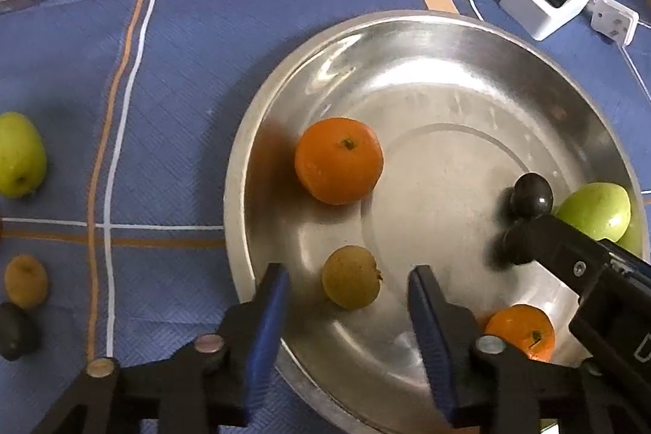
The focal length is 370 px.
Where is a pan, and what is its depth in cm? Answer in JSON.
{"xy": [460, 35], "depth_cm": 20.5}
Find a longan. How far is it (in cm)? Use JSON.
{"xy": [351, 277], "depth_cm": 14.6}
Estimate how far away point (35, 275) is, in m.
0.124
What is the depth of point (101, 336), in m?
0.131
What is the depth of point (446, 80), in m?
0.215
